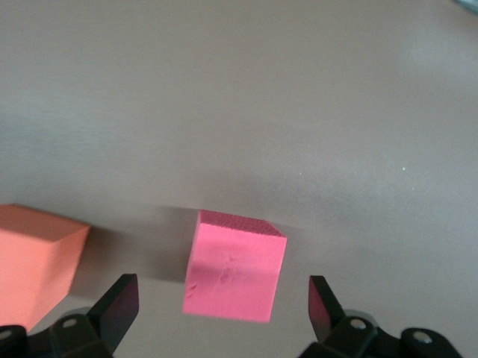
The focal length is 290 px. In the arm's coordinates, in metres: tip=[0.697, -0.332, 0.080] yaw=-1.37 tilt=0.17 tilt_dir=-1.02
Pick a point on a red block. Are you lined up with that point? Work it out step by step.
Red block: pixel (235, 265)
Where the gripper would land: (219, 276)
Error right in the picture ≈ 0.010 m
Error up in the picture ≈ 0.006 m
Picture right, in the arm's axes = (cos(yaw), sin(yaw)) = (cos(-1.37), sin(-1.37)) = (0.199, -0.980)
Picture up, in the arm's axes = (-sin(yaw), cos(yaw)) = (0.980, 0.199)
Move = error right · picture right + error up · picture up = 0.010 · (0.199, -0.980) + 0.006 · (0.980, 0.199) = (0.008, -0.009) m
Goal = tip + move = (0.697, -0.332) + (0.008, -0.009) = (0.705, -0.341) m
Distance to move = √(0.008² + (-0.009)²) = 0.012 m
Lined up (within 0.02 m)? 0.012 < 0.02, so yes
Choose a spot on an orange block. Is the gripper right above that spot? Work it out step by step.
Orange block: pixel (33, 257)
Where the gripper would land: (219, 276)
Error right in the picture ≈ -0.111 m
Error up in the picture ≈ 0.018 m
Picture right, in the arm's axes = (cos(yaw), sin(yaw)) = (cos(-1.37), sin(-1.37)) = (0.199, -0.980)
Picture up, in the arm's axes = (-sin(yaw), cos(yaw)) = (0.980, 0.199)
Move = error right · picture right + error up · picture up = -0.111 · (0.199, -0.980) + 0.018 · (0.980, 0.199) = (-0.004, 0.112) m
Goal = tip + move = (0.697, -0.332) + (-0.004, 0.112) = (0.693, -0.220) m
Distance to move = √((-0.004)² + 0.112²) = 0.112 m
Lined up (within 0.02 m)? 0.112 ≥ 0.02, so no
